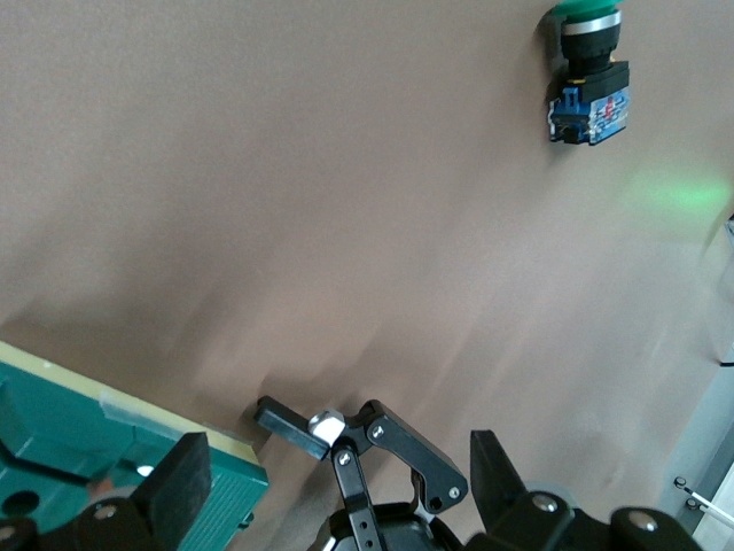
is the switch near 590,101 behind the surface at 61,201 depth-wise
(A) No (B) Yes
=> B
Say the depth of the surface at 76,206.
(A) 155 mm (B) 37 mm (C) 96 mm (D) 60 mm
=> A
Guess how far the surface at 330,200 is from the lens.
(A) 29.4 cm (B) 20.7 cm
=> B
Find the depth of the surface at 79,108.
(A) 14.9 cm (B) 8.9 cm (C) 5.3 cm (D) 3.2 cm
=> A
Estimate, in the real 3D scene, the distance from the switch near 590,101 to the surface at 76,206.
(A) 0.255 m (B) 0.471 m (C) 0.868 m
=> A
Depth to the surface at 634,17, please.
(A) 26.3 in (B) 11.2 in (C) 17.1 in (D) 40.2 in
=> B
